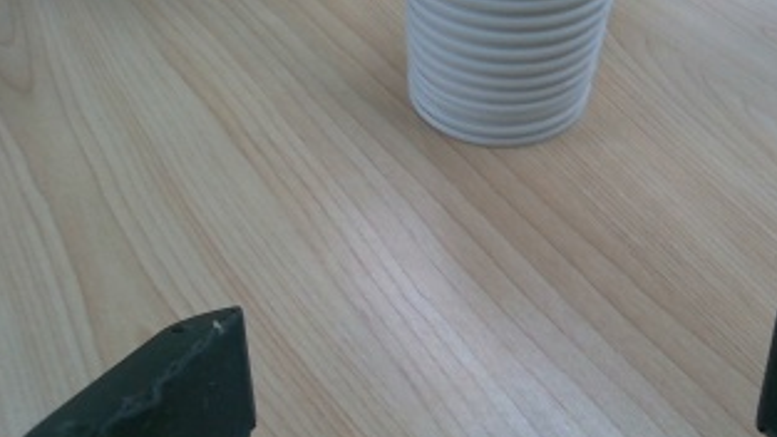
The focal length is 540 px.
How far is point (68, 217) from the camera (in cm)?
18.5
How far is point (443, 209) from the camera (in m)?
0.186
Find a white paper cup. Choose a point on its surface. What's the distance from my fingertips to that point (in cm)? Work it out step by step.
Where the fingertips would meet: at (498, 326), depth ≈ 11.2 cm
White paper cup: at (502, 50), depth ≈ 16.9 cm
Ahead = object depth − fingertip depth = 16.9 − 11.2 = 5.7 cm
Right of the fingertips ≈ 0.6 cm
Down from the fingertips ≈ -8.3 cm
Total distance = √(ahead² + right² + down²) = √(5.7² + 0.6² + (-8.3)²) = 10.1 cm
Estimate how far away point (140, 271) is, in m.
0.173
